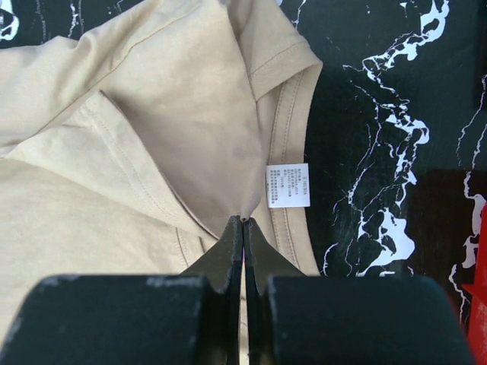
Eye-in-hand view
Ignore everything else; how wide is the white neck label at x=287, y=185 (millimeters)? Just about 29 millimeters.
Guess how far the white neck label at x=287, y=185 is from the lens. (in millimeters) I'd estimate 201 millimeters.
